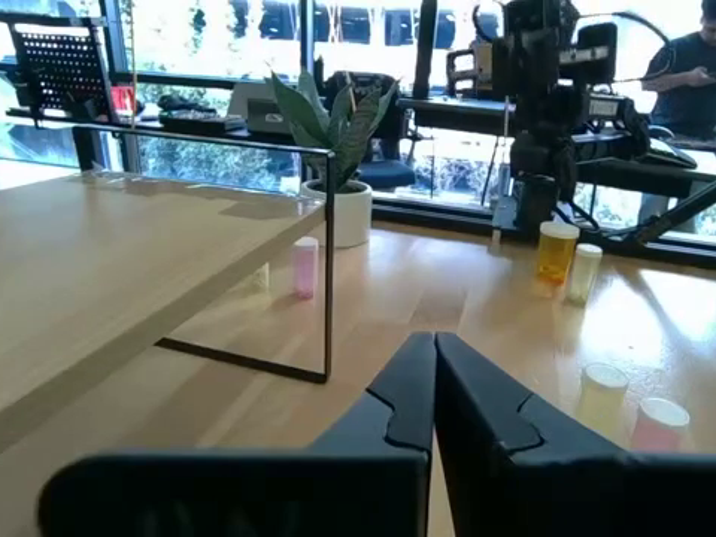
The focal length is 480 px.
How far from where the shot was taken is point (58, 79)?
1651mm

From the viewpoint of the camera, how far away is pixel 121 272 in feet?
0.703

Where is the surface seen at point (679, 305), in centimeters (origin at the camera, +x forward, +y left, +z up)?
(54.1, -37.8, -4.3)

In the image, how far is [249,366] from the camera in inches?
15.84

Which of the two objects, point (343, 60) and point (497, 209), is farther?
point (343, 60)

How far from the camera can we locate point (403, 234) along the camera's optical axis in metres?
0.731

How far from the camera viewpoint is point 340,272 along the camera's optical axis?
0.591 meters

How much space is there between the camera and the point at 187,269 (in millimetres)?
221

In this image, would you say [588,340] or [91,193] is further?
[588,340]

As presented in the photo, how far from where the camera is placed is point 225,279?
0.223 meters

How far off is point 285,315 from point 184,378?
0.124 meters

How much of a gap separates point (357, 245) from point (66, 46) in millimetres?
1487

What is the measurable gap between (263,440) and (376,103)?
443 millimetres

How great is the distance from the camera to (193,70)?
2.504 m

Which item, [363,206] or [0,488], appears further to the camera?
[363,206]

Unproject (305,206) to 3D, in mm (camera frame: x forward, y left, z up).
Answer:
(317, 34, 40)

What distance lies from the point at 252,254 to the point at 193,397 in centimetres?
17.2

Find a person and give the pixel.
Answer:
(713, 60)
